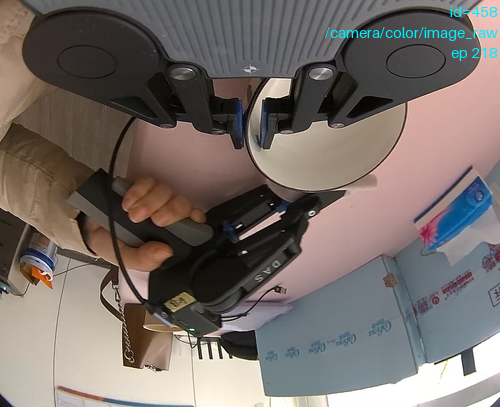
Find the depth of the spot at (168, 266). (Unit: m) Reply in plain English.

That's 0.187 m.

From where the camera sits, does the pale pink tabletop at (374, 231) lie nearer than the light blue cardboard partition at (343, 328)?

yes

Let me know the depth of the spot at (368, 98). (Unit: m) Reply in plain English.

0.078 m.

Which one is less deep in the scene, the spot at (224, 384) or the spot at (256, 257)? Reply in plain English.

The spot at (256, 257) sits closer.

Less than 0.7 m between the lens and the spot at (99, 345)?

no

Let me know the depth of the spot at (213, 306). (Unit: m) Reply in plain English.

It's roughly 0.151 m from the lens.

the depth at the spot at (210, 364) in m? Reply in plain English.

1.662 m.

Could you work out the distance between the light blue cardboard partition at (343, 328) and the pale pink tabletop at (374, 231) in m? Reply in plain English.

Roughly 0.254 m in a straight line.

